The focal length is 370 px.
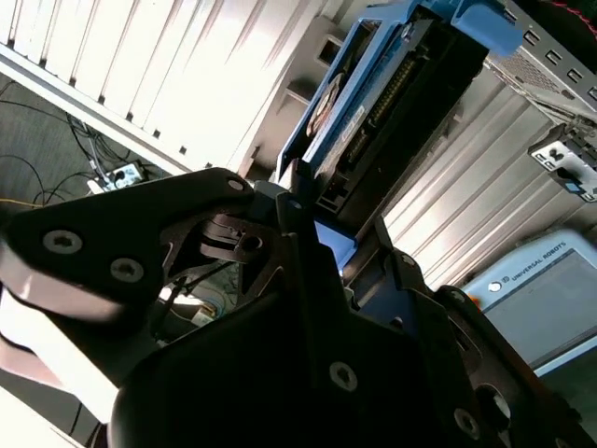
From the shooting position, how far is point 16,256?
0.202 ft

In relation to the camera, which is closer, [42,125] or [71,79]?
[71,79]

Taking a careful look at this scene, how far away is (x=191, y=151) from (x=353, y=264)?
41.3cm

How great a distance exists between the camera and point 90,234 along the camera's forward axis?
7.2cm

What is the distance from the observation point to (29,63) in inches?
17.92

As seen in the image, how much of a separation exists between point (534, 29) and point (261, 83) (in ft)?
0.95

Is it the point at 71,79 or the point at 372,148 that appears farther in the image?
the point at 71,79

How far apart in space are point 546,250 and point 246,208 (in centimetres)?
51.3

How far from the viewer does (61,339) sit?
0.06 m

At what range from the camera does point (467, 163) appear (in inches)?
18.66

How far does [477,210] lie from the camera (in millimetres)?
504

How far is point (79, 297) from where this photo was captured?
0.206 ft

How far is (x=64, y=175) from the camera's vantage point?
4.752ft

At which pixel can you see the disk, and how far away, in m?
[373,104], 0.122 m

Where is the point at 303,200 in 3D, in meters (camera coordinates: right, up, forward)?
(0.002, 0.008, 0.127)

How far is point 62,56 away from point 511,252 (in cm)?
63.4

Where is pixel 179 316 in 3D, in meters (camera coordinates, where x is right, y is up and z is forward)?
(-0.565, -0.455, 1.770)

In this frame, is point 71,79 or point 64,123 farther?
point 64,123
